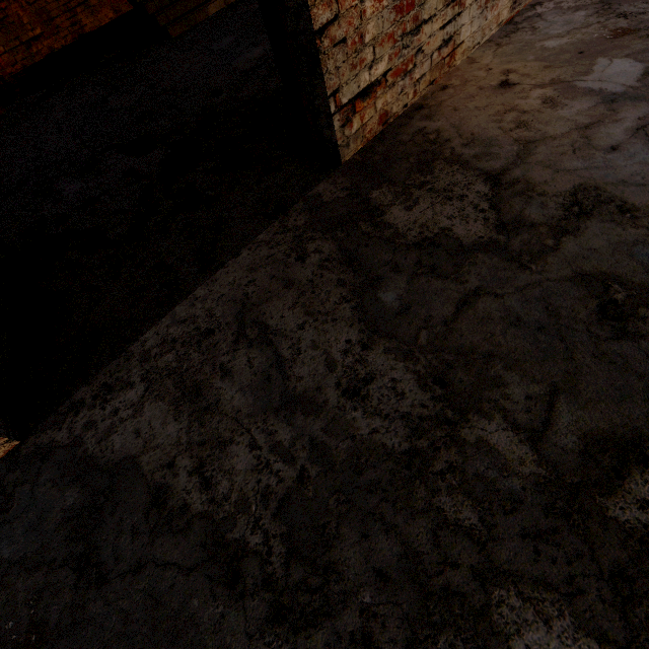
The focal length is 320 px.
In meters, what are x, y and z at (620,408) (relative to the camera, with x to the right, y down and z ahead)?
(0.98, 0.28, 1.08)

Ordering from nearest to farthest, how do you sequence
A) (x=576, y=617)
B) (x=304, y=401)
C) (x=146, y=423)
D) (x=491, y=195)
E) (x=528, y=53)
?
(x=576, y=617) < (x=304, y=401) < (x=146, y=423) < (x=491, y=195) < (x=528, y=53)

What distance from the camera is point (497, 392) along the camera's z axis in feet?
3.91

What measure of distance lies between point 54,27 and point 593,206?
411 inches

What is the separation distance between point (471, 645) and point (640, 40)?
3435 millimetres

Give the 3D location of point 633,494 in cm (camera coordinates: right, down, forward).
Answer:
(91, 50, 95)

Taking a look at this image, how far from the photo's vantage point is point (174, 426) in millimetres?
1443

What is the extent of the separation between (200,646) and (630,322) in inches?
72.5

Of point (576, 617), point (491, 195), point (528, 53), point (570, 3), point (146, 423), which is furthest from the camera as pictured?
point (570, 3)

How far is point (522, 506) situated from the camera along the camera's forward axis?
1.00 metres

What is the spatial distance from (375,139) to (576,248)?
147cm

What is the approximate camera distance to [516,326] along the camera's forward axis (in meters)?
1.31

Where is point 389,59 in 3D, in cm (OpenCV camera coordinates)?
(41, -166, 204)

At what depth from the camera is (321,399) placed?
1.34 metres

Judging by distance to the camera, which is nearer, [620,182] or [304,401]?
[304,401]

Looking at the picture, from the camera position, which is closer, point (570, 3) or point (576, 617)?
point (576, 617)

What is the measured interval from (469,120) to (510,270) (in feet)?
4.20

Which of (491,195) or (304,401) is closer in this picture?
(304,401)

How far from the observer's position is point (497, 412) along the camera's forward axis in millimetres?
1158

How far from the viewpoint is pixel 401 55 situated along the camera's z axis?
2084 millimetres

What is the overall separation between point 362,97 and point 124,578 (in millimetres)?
2670

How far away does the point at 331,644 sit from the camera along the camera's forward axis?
0.94 m

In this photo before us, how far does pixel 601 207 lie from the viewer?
4.96 feet
